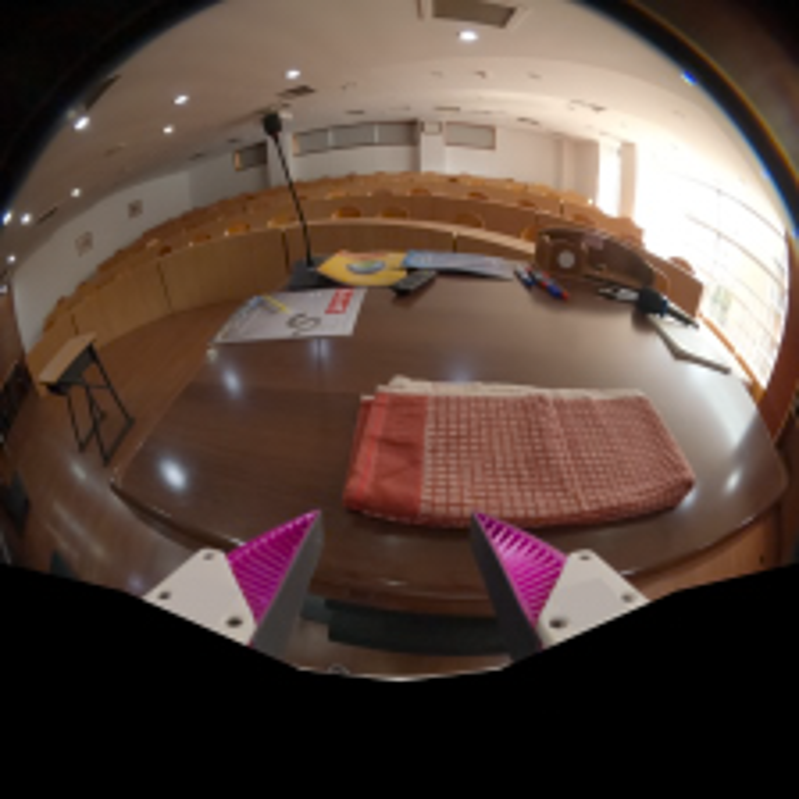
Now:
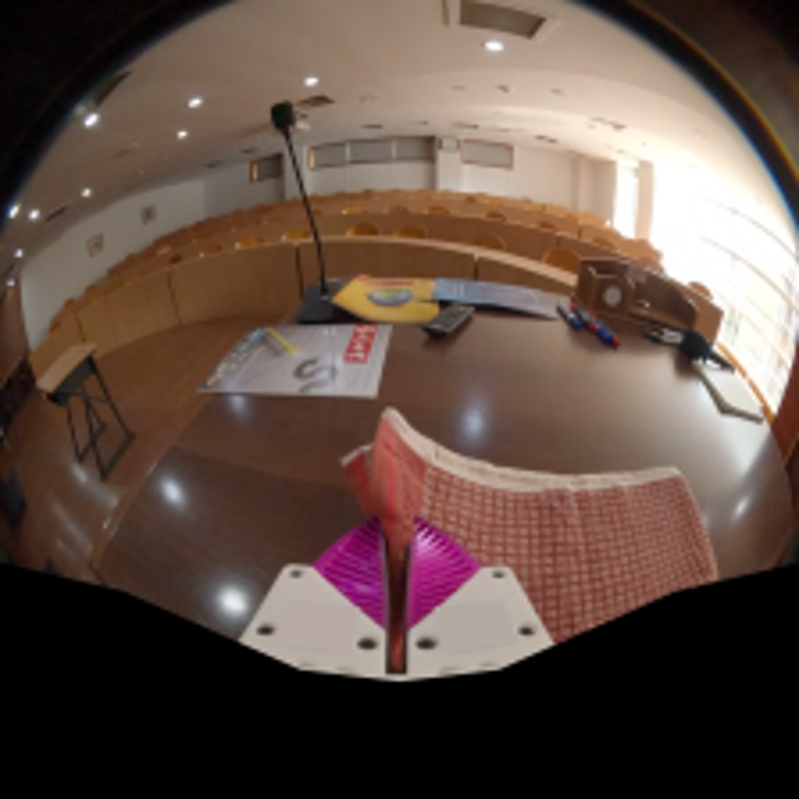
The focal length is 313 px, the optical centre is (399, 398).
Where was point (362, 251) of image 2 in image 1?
[345, 233]
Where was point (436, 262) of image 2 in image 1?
[417, 240]
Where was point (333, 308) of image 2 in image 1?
[318, 276]
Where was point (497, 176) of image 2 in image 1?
[480, 157]
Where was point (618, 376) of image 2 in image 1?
[561, 320]
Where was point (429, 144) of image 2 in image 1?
[411, 128]
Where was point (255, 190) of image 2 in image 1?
[239, 179]
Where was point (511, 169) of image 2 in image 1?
[494, 150]
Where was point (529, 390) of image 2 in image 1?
[475, 328]
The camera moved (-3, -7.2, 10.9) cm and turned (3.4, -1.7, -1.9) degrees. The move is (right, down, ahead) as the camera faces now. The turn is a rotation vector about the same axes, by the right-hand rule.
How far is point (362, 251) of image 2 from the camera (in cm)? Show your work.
Same point in image 1: (345, 233)
Lens distortion: too large to triangulate
Depth by eye ≈ 232.6 cm
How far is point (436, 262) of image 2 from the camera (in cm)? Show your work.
Same point in image 1: (417, 240)
Lens distortion: too large to triangulate
Depth by eye ≈ 203.0 cm
